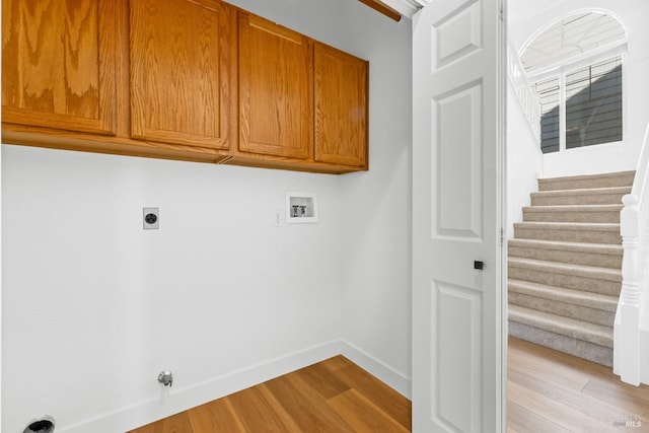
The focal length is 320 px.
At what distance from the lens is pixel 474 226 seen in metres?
1.43

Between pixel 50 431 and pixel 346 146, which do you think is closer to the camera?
pixel 50 431

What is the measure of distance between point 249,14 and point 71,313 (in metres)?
1.84

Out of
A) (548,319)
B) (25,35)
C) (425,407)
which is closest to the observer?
(25,35)

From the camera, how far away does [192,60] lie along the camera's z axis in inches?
63.5

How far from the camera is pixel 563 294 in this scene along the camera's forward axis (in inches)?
113

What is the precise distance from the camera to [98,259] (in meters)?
1.67

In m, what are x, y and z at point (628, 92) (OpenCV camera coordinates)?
(4.23, -1.72, 4.45)

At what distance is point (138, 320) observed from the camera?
1.78 m

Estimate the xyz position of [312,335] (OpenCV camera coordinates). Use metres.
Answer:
(-0.09, 0.91, 2.46)

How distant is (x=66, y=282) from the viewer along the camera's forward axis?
160 cm

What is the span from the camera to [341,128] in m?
2.19

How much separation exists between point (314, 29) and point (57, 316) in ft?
7.97

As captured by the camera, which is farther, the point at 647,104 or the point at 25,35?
the point at 647,104

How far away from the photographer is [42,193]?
1.54 m

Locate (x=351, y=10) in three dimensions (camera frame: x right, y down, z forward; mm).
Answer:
(204, -1564, 2430)

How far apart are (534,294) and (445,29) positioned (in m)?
2.66

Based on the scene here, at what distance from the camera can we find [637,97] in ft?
14.3

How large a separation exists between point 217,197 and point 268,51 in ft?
3.03

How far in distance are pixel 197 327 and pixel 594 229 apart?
12.5 feet

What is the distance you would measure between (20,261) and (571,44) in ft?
22.9

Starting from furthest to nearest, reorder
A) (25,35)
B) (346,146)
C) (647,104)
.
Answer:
(647,104) > (346,146) > (25,35)

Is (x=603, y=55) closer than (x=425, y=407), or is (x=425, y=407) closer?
(x=425, y=407)
